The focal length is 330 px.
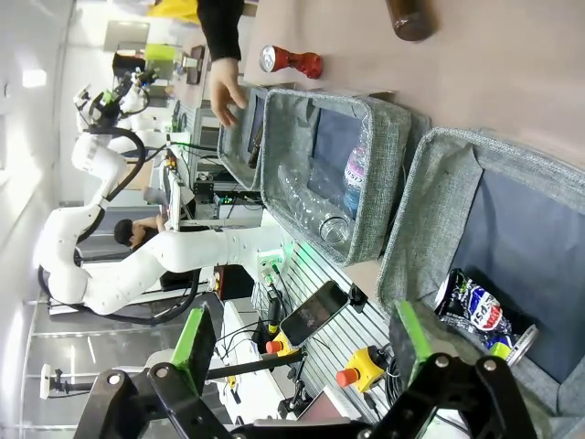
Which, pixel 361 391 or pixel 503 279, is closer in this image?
pixel 503 279

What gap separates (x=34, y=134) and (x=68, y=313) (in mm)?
2271

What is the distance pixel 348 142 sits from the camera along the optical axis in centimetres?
54.1

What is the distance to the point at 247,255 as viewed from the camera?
102.9cm

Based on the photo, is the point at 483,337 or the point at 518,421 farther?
the point at 483,337

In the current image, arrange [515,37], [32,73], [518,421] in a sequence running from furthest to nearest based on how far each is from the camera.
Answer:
[32,73] → [515,37] → [518,421]

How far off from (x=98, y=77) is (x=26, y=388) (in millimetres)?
4473

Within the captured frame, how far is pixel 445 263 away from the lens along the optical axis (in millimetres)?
381

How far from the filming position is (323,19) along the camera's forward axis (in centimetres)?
59.1

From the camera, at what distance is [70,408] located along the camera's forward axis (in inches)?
90.37

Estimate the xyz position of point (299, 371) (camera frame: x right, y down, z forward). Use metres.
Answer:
(0.018, 0.408, 0.871)

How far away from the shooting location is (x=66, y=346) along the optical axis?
9.177ft

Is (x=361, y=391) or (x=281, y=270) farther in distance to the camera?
(x=281, y=270)

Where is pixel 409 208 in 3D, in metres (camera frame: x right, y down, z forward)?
(0.130, -0.019, 0.353)

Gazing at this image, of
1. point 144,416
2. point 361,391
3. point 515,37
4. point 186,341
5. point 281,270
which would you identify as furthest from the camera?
point 281,270

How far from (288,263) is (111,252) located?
13.324 ft

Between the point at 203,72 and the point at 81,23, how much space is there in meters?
3.88

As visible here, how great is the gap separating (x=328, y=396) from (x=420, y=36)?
802 mm

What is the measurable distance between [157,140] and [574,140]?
2292 millimetres

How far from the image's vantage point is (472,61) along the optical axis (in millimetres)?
328

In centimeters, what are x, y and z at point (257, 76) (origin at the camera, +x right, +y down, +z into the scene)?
(-10.3, -43.5, 89.5)

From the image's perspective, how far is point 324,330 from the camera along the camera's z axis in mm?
865

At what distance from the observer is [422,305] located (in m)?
0.40
